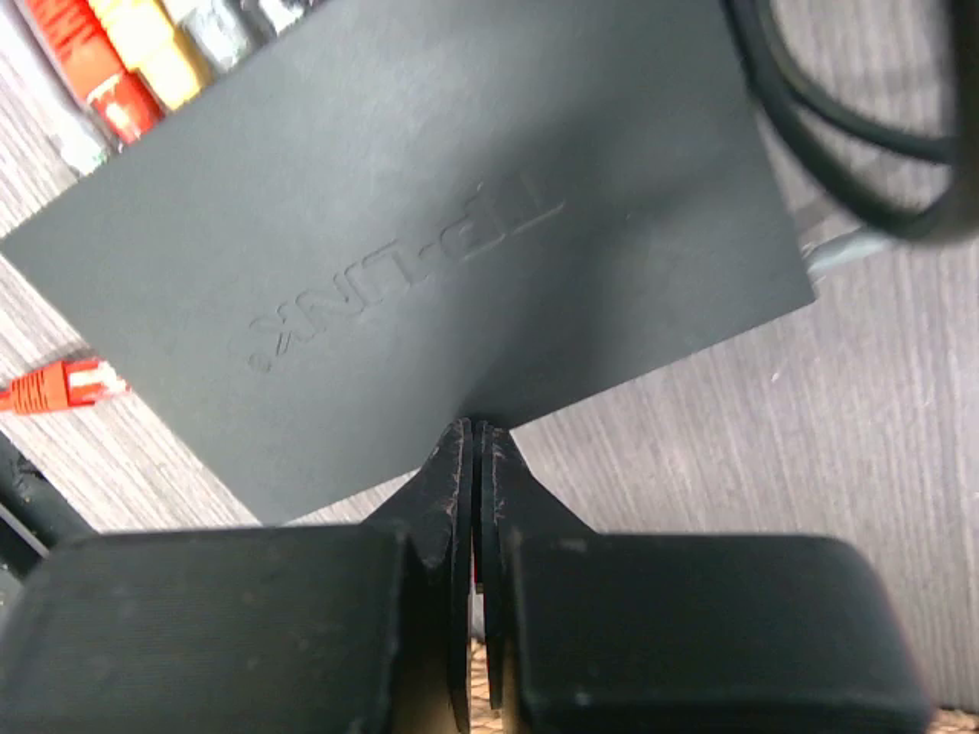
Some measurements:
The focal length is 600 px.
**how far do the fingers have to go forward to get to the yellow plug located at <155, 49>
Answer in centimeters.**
4.6 centimeters

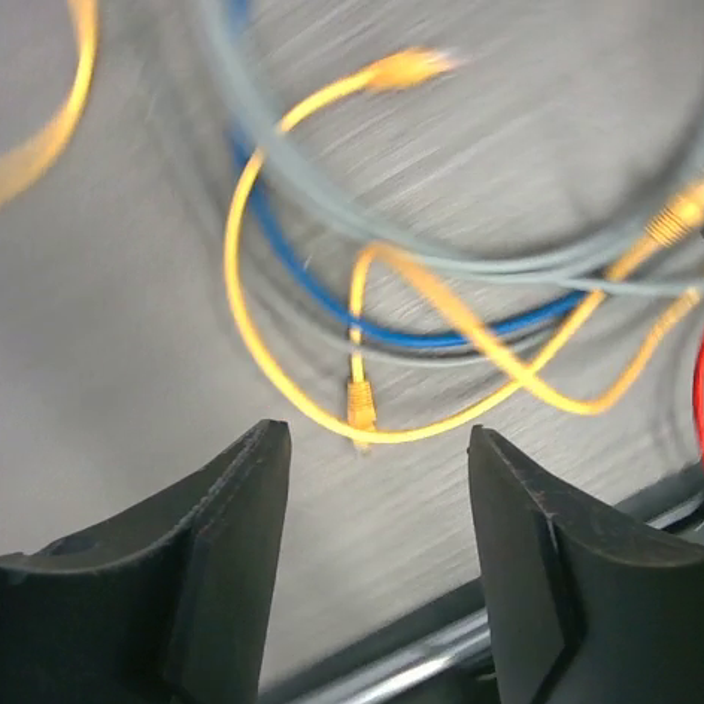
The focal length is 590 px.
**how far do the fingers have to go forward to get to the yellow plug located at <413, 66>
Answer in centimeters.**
20.1 centimeters

